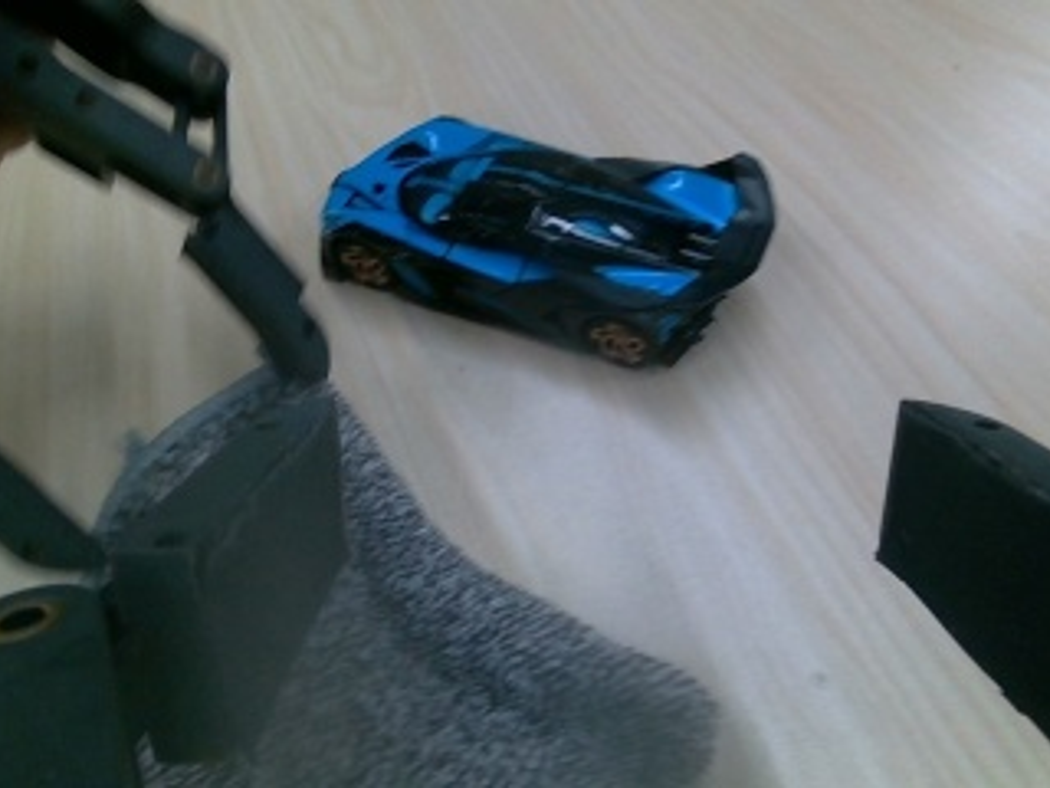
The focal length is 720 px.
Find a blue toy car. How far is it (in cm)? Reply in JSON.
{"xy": [552, 231], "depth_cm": 21.0}
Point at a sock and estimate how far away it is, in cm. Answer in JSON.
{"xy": [415, 655], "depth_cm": 14.6}
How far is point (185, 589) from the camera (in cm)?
6.0
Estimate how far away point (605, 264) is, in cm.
20.3
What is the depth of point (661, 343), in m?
0.199
